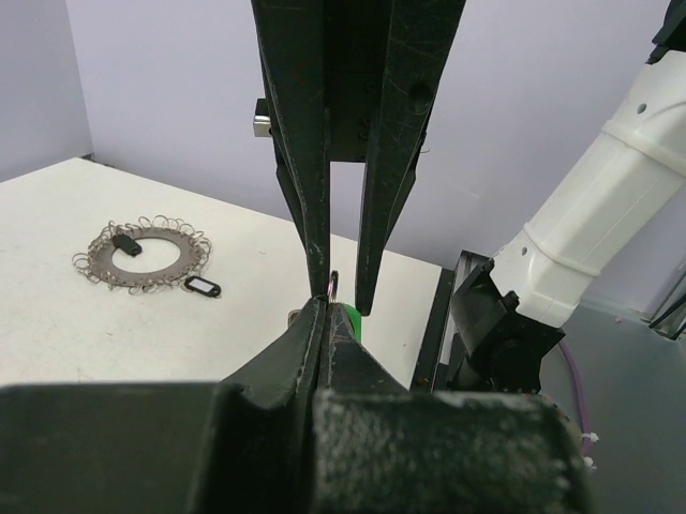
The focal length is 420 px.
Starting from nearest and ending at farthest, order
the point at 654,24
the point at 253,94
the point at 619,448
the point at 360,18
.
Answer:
the point at 360,18 < the point at 619,448 < the point at 654,24 < the point at 253,94

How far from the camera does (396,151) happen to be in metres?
0.14

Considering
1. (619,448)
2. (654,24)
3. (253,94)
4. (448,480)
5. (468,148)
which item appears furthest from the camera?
(253,94)

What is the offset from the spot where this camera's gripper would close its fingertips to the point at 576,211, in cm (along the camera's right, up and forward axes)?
(17.2, 5.3, 14.7)

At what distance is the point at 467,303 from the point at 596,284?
36.9 centimetres

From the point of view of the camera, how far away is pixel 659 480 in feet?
1.28

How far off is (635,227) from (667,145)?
0.06 metres

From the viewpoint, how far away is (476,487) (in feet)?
0.10

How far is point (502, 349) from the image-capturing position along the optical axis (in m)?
0.33

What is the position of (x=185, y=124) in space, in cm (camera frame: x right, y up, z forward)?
(-27.0, 23.9, 73.0)

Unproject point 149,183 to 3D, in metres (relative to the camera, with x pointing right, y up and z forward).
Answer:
(-0.337, 0.138, 0.738)

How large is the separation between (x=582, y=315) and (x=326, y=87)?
0.59 meters

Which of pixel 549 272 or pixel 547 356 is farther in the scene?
pixel 547 356

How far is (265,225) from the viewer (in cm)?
67.5

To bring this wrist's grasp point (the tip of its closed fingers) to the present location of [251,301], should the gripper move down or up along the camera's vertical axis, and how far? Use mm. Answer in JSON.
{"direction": "down", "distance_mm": 32}

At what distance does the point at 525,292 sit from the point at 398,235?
39.4cm

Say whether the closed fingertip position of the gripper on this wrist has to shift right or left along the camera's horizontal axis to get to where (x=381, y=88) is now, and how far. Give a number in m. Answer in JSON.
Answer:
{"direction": "right", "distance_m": 0.018}

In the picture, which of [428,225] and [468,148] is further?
[428,225]

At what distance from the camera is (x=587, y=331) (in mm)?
564

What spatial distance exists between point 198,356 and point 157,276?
143 millimetres

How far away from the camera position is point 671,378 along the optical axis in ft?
1.67

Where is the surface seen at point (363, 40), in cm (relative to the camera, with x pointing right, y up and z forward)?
(0.7, 7.1, 13.4)

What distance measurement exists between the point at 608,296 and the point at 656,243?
99mm

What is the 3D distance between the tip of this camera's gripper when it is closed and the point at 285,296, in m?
0.39

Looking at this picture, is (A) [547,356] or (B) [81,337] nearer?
(B) [81,337]

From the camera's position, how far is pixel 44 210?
61.9 cm

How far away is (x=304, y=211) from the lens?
15.2cm
